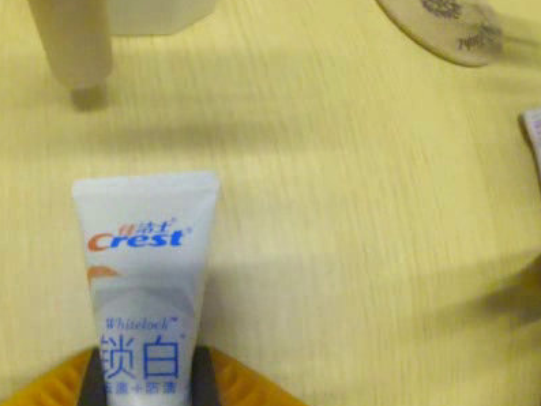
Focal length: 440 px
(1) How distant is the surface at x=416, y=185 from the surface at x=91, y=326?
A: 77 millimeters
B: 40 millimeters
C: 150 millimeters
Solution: C
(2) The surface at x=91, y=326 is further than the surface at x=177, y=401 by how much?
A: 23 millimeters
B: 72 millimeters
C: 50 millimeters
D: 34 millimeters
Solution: A
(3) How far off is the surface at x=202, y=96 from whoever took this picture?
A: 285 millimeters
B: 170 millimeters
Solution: B
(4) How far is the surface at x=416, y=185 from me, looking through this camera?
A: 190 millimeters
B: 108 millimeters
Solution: A
